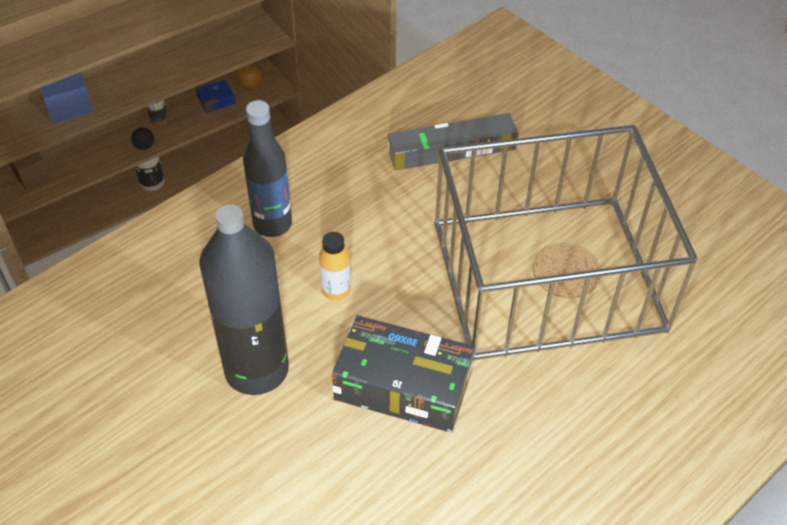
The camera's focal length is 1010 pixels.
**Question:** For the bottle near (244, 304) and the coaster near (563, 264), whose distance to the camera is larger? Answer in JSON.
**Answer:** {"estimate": "coaster"}

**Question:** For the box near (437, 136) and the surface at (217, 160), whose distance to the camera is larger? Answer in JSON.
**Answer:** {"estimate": "surface at (217, 160)"}

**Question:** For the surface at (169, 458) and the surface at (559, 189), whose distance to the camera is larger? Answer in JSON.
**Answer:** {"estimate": "surface at (559, 189)"}

